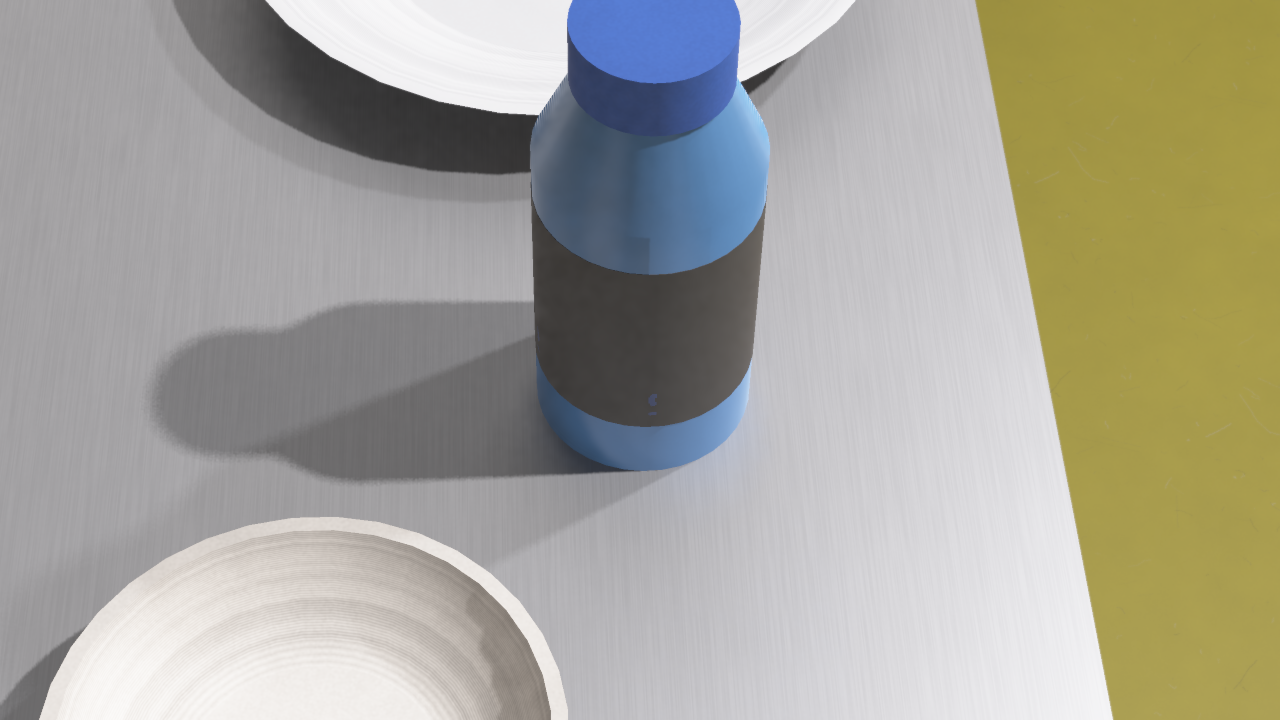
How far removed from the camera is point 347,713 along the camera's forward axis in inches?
17.26

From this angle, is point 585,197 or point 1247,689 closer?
point 585,197

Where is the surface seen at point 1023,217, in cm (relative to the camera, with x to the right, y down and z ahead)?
(18.8, -7.0, 116.4)

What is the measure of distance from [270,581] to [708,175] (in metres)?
0.113

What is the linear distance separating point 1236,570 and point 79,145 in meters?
0.654

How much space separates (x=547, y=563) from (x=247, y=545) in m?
0.059

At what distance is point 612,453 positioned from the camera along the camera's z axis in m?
0.475

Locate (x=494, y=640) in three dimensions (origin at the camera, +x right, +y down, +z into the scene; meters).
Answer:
(-0.027, 0.051, 0.436)

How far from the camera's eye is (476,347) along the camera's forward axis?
1.630ft

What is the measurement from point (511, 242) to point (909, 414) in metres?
0.095

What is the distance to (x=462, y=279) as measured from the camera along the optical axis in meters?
0.508

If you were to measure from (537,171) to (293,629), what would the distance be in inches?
3.85

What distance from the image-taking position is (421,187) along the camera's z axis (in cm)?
52.4

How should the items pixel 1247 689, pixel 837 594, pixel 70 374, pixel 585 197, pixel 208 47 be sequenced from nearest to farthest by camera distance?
pixel 585 197, pixel 837 594, pixel 70 374, pixel 208 47, pixel 1247 689

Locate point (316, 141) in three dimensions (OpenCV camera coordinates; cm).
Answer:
(-7.2, -4.9, 53.2)

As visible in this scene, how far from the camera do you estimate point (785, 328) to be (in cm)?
50.1

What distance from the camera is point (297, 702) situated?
0.440 m

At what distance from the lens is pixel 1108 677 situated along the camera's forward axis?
100.5cm

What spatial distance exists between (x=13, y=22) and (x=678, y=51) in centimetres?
21.4

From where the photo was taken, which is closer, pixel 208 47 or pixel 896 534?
pixel 896 534

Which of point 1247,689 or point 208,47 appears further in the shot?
point 1247,689

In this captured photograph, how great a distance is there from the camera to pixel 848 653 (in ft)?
1.485

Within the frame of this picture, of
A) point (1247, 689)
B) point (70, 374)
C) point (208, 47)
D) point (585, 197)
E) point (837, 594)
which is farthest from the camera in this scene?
point (1247, 689)
